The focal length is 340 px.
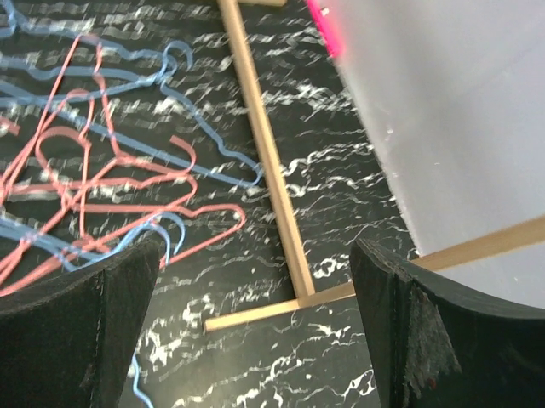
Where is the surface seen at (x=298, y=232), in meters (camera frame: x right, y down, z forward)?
(0.038, 0.038, 0.508)

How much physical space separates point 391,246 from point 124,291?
0.51m

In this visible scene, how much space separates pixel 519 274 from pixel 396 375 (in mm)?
440

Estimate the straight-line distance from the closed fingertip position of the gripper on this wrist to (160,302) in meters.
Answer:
0.31

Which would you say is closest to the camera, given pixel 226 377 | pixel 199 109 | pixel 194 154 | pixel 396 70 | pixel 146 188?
pixel 226 377

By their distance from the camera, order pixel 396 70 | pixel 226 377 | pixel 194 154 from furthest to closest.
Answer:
pixel 396 70 → pixel 194 154 → pixel 226 377

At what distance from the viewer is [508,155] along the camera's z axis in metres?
0.43

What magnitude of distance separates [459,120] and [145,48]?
50.4 centimetres

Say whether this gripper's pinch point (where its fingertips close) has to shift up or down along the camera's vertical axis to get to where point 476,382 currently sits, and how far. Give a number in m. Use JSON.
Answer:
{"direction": "down", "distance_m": 0.019}

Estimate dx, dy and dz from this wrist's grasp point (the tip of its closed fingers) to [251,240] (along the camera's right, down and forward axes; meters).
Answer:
(-0.023, 0.032, 0.331)

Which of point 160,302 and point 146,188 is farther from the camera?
point 146,188

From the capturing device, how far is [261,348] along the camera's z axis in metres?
0.43

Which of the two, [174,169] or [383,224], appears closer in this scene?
[174,169]

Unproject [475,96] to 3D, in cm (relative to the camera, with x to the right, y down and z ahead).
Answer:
(28.1, -15.4, 46.0)

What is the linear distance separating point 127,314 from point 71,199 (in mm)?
375

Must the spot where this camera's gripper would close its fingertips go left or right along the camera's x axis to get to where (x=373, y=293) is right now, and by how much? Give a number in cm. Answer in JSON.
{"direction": "right", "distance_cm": 4.5}

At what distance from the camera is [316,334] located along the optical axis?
458 mm

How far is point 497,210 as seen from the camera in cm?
45.0

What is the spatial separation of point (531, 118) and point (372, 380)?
1.292ft

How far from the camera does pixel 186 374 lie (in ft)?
1.29

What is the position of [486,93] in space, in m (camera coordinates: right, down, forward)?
(0.287, -0.154, 0.446)

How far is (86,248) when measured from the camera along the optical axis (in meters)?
0.41

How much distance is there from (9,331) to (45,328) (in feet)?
0.04

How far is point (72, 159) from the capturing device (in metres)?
0.44

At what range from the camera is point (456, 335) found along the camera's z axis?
71 mm

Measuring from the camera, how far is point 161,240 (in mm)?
440

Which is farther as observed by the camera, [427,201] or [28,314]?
[427,201]
